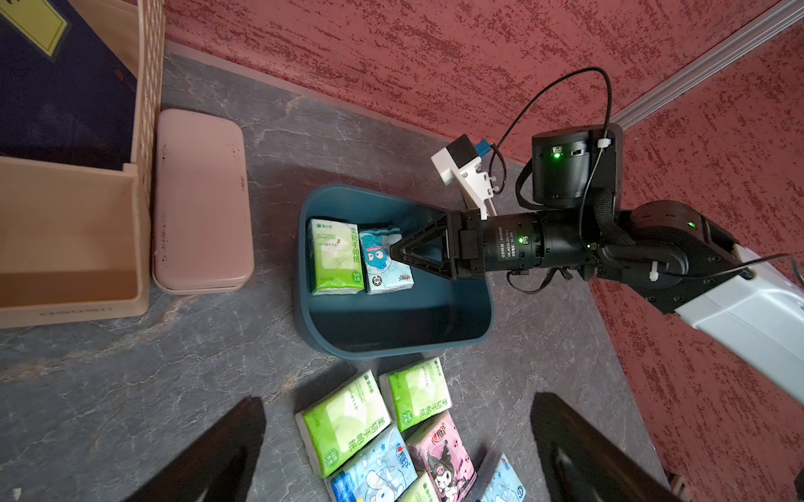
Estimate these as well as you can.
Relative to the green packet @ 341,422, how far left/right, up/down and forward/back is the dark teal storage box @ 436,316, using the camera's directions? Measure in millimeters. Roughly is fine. Right by 102 mm / up by 57 mm / forward by 136 mm
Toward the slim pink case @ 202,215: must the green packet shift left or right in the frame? Left
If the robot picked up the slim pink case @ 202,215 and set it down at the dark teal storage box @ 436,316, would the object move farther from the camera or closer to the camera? Farther
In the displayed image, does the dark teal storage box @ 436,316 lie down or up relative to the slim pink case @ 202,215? Down
